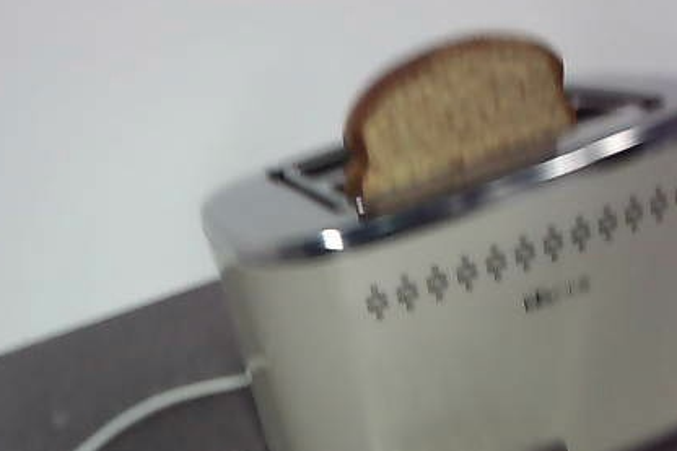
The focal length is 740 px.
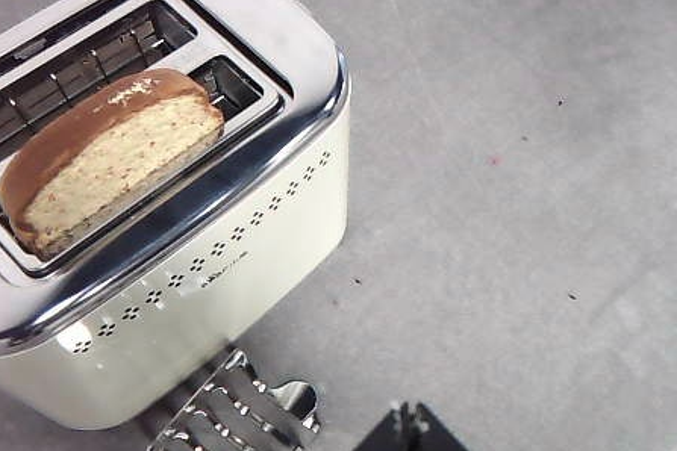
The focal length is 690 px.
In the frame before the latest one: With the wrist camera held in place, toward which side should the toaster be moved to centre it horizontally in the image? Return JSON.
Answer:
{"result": "left"}
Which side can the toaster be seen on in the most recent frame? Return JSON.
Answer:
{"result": "left"}
